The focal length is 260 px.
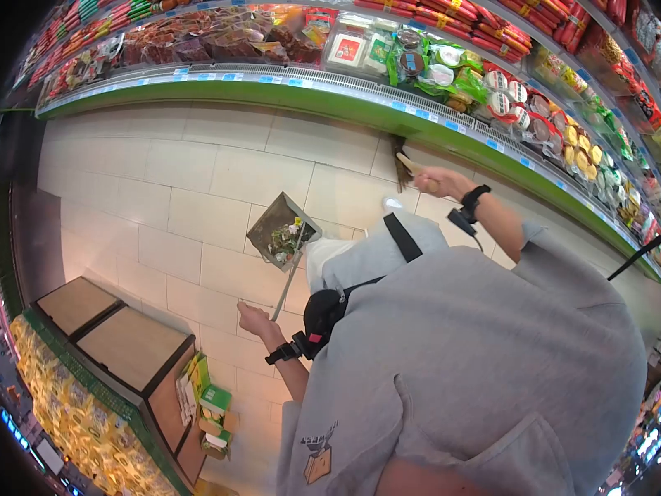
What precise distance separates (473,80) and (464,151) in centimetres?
37.8

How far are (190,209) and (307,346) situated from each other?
134.6 centimetres

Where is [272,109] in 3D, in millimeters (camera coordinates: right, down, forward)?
(-347, -779, 1270)

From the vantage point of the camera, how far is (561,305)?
0.142 metres

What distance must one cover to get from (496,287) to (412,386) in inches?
5.02

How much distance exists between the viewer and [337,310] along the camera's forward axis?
44.8cm

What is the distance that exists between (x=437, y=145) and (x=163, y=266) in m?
1.896

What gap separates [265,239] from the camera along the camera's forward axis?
1.156 meters

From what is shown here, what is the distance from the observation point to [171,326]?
5.480ft

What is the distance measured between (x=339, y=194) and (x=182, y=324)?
1.522 metres

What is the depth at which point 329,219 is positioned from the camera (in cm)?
139.6

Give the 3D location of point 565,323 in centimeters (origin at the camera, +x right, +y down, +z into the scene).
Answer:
(18.0, 5.9, 12.7)

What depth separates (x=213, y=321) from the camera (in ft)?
5.374

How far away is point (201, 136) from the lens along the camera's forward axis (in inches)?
54.04

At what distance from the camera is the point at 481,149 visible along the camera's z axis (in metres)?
0.930

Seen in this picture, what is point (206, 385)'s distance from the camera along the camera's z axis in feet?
5.500

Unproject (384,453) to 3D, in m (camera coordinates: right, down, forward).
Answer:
(0.036, 0.155, 0.143)
